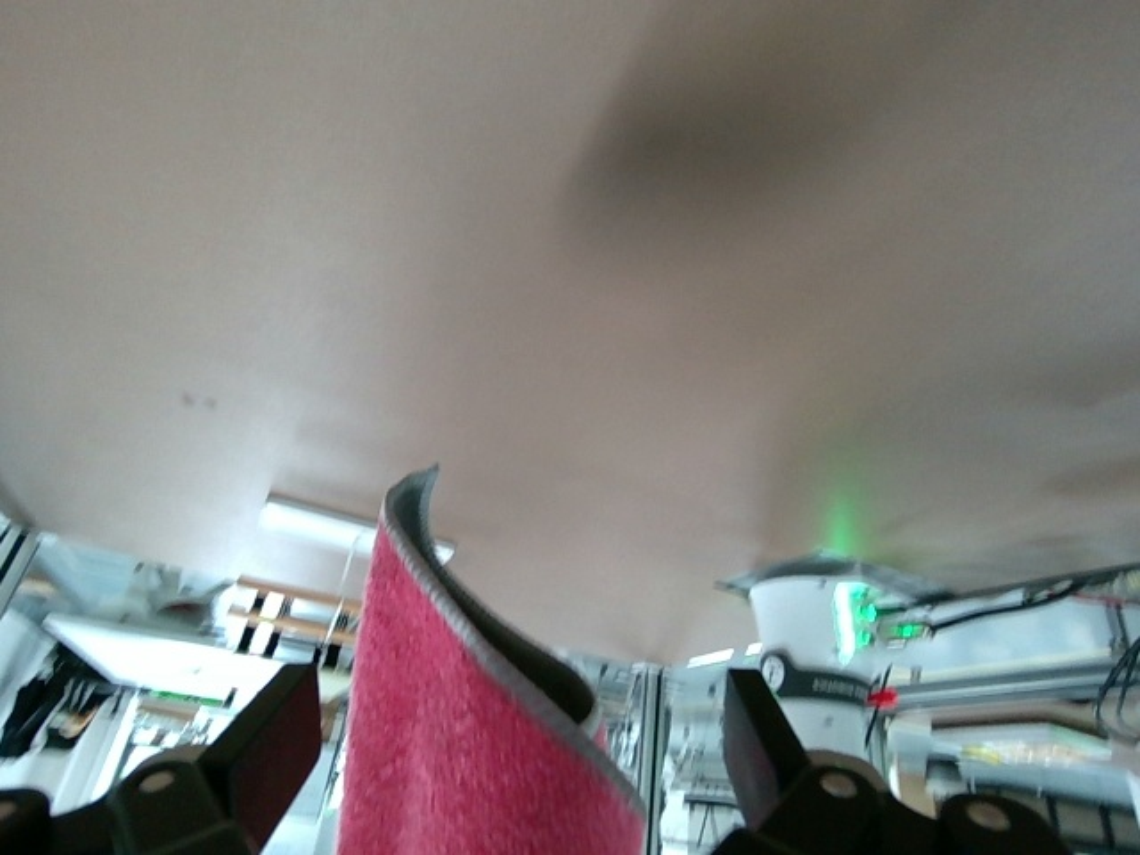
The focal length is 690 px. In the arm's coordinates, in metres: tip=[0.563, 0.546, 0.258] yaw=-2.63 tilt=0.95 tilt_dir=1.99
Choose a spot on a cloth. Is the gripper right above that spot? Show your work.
Cloth: at (446, 747)
Spot straight below the gripper: (528, 681)
Error right in the picture ≈ -0.019 m
Error up in the picture ≈ -0.016 m
Picture right, in the arm's axes = (cos(yaw), sin(yaw)) = (cos(-2.63), sin(-2.63)) = (-0.872, -0.490)
Picture up, in the arm's axes = (-sin(yaw), cos(yaw)) = (0.490, -0.872)
Move = error right × picture right + error up × picture up = -0.019 × (-0.872, -0.490) + (-0.016) × (0.490, -0.872) = (0.009, 0.023) m
Target = tip + move = (0.563, 0.546) + (0.009, 0.023) = (0.572, 0.569) m
Distance to move = √(0.009² + 0.023²) = 0.025 m
Lined up (within 0.02 m)? 0.025 ≥ 0.02, so no
